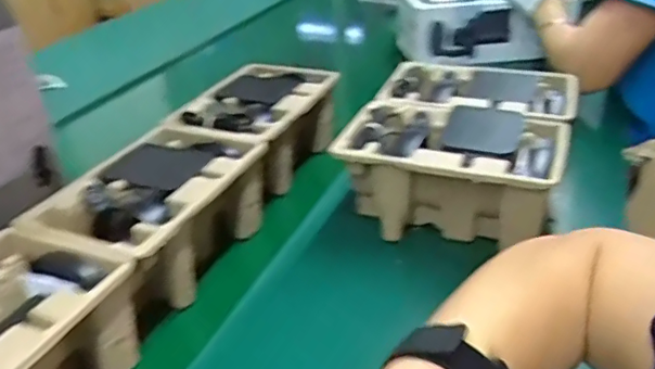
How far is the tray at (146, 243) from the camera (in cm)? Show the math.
Endpoints: (19, 215), (191, 303)
Physical span ≈ 20.4 cm
Span in the image = sqrt((191 - 19)^2 + (303 - 215)^2) = 193 px
Focal length ≈ 610 px
Distance = focal length * physical span / span in the image = 610 * 20.4 / 193 = 64.5 cm
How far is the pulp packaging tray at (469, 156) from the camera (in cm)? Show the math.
Endpoints: (328, 151), (569, 151)
Physical span ≈ 28.9 cm
Span in the image = 569 - 328 = 241 px
Distance = focal length * physical span / span in the image = 610 * 28.9 / 241 = 73.1 cm
